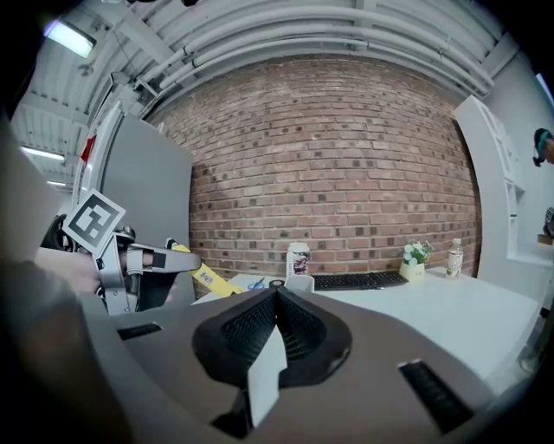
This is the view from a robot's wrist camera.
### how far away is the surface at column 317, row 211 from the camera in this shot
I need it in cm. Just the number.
62.6

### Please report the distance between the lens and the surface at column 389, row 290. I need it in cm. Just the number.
38.7

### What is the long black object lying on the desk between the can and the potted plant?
It is a computer keyboard.

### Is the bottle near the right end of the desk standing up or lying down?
Standing upright

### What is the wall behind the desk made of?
The wall is made of brick.

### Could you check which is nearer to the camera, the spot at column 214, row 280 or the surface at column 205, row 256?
spot at column 214, row 280

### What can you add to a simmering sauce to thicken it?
A cornstarch slurry

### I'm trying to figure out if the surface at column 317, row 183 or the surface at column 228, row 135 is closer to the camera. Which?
surface at column 317, row 183

